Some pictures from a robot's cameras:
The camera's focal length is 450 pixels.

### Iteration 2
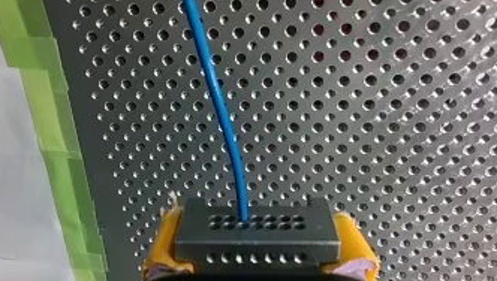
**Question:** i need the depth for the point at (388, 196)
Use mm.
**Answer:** 399

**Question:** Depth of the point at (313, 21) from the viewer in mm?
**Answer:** 338

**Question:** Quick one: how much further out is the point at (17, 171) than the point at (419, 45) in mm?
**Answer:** 119

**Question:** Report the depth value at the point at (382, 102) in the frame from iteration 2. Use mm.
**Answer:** 358


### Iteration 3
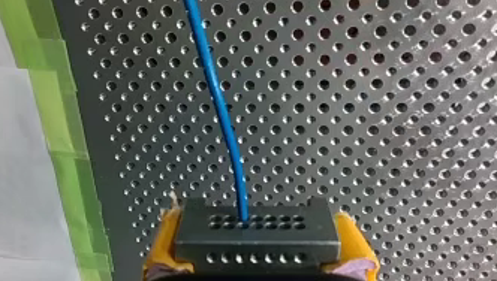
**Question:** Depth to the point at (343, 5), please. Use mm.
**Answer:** 331

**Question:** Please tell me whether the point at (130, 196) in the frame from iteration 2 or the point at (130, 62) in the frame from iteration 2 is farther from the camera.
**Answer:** point at (130, 196) in the frame from iteration 2


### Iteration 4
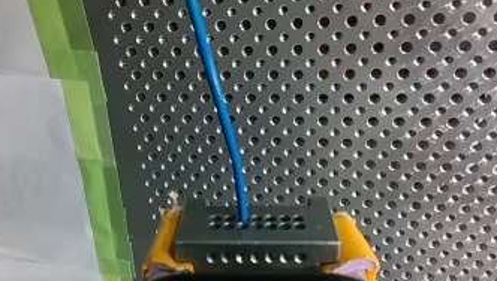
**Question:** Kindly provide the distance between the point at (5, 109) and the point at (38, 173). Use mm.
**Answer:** 74


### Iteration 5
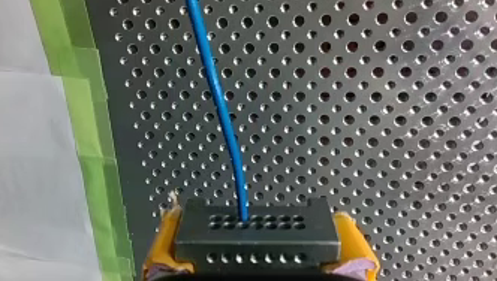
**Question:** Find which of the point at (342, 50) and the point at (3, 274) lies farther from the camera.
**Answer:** point at (3, 274)

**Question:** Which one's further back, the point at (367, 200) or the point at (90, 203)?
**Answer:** point at (90, 203)

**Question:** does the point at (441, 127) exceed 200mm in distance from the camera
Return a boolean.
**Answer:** True

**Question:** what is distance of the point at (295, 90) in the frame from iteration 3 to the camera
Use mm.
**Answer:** 367

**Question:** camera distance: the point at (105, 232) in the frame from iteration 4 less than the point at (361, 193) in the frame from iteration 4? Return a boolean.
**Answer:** False

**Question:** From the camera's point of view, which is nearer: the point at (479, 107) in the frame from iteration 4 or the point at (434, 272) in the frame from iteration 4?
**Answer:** point at (479, 107) in the frame from iteration 4

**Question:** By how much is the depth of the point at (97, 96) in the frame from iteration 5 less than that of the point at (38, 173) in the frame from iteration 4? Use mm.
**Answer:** 63

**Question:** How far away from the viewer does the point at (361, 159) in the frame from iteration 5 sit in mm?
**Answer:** 387

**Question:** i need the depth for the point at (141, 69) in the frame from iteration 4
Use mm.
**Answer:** 390

